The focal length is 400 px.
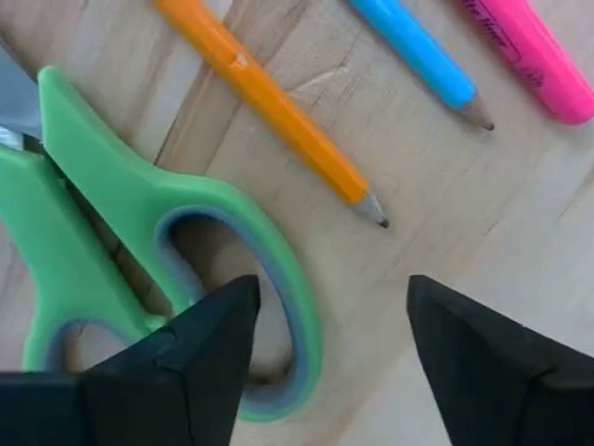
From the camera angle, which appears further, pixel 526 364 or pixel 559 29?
pixel 559 29

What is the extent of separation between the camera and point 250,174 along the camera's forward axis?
0.301 ft

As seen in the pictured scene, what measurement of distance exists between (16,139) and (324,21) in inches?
2.77

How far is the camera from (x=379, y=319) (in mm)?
108

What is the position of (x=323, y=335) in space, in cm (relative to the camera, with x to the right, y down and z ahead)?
(0.7, 3.0, 10.7)

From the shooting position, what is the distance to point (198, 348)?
0.216 feet

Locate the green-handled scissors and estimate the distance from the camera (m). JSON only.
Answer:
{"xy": [87, 236], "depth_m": 0.091}

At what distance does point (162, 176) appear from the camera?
0.087 metres

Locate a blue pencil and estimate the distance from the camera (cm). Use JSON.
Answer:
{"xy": [420, 56], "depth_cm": 8.8}

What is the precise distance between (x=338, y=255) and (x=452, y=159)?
37mm

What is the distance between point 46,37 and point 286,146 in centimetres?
5.4

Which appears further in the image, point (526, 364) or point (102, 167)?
point (102, 167)

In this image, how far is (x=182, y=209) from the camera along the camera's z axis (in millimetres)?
88

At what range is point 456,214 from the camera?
0.104 metres

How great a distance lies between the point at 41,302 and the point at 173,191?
4.4 cm

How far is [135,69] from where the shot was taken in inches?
3.38

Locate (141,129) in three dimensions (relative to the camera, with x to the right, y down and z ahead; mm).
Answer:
(-33, -20, 86)

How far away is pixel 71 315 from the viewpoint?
0.096 metres

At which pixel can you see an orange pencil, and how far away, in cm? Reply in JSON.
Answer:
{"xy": [272, 113], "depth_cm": 8.8}

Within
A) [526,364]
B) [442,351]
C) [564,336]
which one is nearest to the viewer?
[526,364]
